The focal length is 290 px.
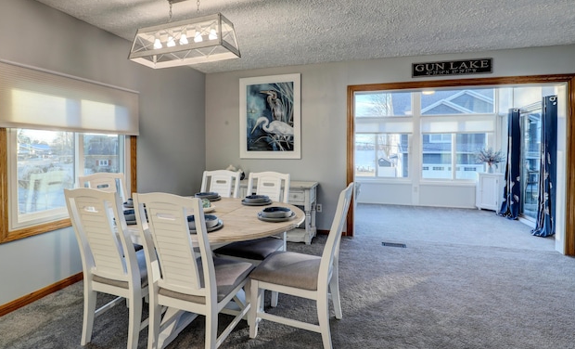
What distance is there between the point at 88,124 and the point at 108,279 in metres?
1.72

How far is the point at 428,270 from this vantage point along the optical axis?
3023 millimetres

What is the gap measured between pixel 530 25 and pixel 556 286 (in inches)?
99.7

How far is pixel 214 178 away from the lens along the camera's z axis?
3376mm

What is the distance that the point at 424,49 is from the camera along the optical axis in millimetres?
3602

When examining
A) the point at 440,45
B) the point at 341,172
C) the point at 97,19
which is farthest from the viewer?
the point at 341,172

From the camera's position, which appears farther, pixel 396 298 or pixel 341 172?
pixel 341 172

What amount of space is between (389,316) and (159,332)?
5.29 feet

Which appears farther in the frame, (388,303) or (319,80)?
(319,80)

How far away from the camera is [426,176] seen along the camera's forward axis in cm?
686

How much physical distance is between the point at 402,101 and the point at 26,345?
7263 mm

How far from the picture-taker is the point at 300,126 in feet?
14.3

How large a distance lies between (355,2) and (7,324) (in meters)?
3.64

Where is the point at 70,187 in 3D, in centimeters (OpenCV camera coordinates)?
(-207, 12, 279)

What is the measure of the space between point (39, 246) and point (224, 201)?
5.18 feet

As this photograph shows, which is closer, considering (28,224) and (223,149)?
(28,224)

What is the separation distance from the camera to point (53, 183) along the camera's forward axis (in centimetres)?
266

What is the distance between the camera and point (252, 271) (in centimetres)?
192

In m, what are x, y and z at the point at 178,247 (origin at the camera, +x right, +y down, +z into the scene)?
(-0.58, 0.39, 1.55)

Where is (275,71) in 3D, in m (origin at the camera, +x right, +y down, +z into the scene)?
(-0.17, -1.57, 4.39)

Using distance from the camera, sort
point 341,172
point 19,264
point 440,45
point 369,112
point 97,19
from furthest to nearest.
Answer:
1. point 369,112
2. point 341,172
3. point 440,45
4. point 97,19
5. point 19,264

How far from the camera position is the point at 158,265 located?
1744 millimetres

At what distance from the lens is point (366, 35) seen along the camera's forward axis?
318 centimetres
